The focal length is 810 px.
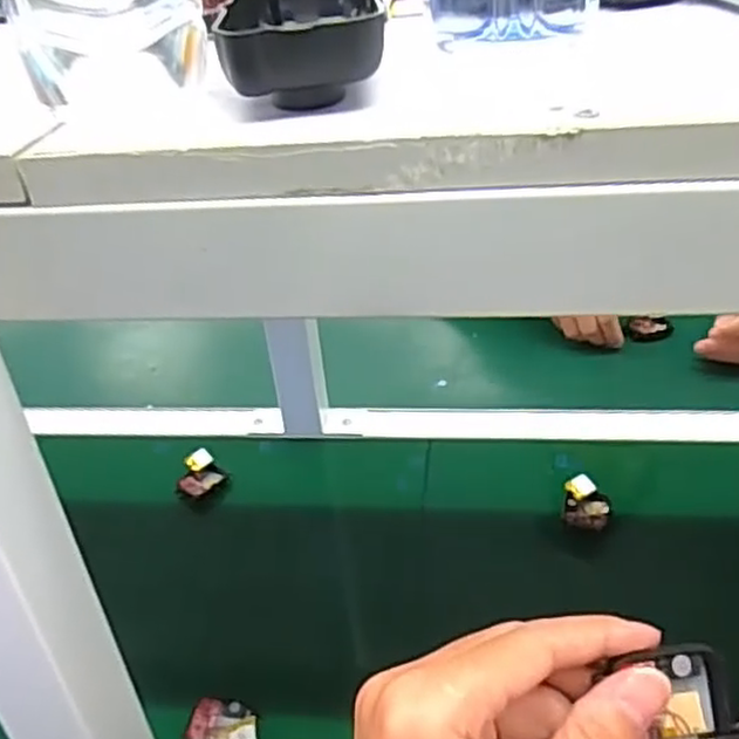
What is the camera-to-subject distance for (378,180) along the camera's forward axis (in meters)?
0.23

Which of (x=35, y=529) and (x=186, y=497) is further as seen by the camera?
(x=186, y=497)

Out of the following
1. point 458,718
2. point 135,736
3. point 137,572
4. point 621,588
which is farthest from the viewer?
point 621,588

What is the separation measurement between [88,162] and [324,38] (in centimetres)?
8.0

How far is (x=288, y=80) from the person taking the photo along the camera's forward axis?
246 mm

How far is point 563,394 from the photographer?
2.931 ft

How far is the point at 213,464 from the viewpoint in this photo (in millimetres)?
761

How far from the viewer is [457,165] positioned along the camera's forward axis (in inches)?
9.01

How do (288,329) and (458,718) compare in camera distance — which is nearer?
(458,718)

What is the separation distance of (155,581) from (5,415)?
468 millimetres

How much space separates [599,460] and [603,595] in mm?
210

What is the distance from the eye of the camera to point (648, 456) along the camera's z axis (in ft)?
4.32

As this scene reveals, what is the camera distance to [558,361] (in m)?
0.89

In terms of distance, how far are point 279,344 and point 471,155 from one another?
0.53m

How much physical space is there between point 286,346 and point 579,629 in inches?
20.24

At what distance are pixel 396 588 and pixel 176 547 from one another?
0.46 meters

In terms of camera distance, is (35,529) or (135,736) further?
(135,736)

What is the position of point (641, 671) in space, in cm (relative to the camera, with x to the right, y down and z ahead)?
(8.5, 9.5, 25.5)

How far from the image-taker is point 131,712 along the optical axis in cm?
37.9

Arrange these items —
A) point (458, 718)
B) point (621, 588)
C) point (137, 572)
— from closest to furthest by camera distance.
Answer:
point (458, 718) → point (137, 572) → point (621, 588)

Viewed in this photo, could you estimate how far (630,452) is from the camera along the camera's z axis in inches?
51.54

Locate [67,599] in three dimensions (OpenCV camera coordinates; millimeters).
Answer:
(-122, 93, 325)

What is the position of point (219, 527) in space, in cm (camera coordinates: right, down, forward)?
(-14.0, 14.8, 75.5)
